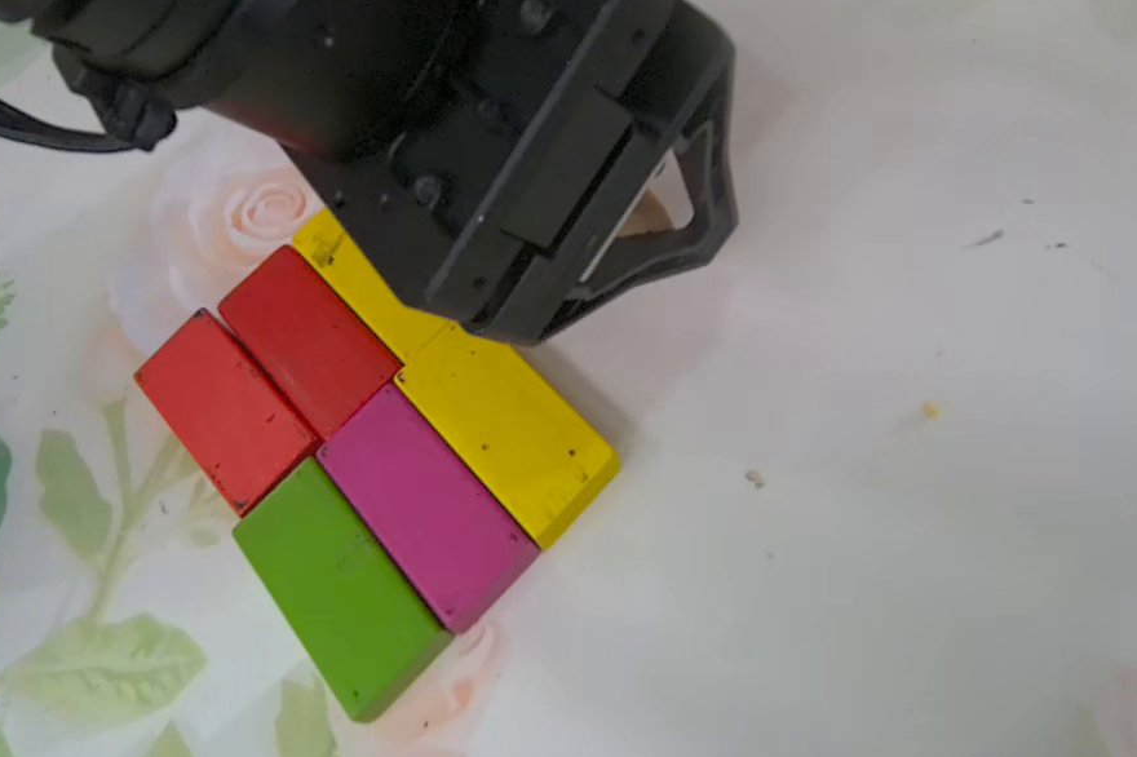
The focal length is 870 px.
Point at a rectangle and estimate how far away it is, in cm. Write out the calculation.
Position in the image: (425, 505)
Endpoints: (348, 423), (499, 596)
Size in the image = √((499 − 348)² + (596 − 423)²) = 230 px
Physical size ≈ 6.2 cm
Depth = focal length × physical size ÷ size in the image = 870 × 6.2 ÷ 230 = 23.5 cm
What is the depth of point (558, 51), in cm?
13.4
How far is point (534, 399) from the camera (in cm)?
23.4
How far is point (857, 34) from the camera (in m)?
0.277
